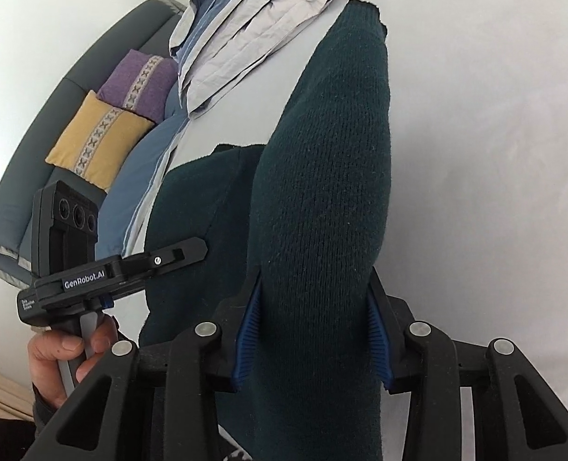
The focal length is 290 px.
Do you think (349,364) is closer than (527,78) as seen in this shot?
Yes

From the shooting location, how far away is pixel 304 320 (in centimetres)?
10.8

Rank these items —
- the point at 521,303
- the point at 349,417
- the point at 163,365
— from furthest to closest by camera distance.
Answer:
the point at 521,303, the point at 349,417, the point at 163,365

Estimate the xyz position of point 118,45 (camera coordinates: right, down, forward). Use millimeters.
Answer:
(-1203, -1239, 1471)

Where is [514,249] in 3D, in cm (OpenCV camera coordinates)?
(15.9, 1.7, 15.6)

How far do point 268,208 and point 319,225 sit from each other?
0.079 ft

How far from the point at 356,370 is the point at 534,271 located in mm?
144

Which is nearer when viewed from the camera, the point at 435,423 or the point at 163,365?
the point at 435,423

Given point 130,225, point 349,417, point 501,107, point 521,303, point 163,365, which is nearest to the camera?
point 163,365

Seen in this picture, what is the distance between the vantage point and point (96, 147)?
1.26 m

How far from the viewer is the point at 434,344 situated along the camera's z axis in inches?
2.79

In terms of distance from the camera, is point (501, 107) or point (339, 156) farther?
point (501, 107)

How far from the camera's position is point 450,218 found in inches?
8.00

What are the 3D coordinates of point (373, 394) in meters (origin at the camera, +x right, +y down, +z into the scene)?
(0.036, 0.071, 0.106)

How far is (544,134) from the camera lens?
0.15 m

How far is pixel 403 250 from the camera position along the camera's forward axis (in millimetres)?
224

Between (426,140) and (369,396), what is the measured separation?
238 millimetres

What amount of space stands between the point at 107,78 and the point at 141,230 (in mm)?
1201

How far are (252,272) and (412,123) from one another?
24.5cm

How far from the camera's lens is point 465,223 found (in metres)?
0.19

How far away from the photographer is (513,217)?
163 millimetres

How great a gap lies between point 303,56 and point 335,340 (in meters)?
0.62

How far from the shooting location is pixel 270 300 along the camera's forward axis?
0.12 m
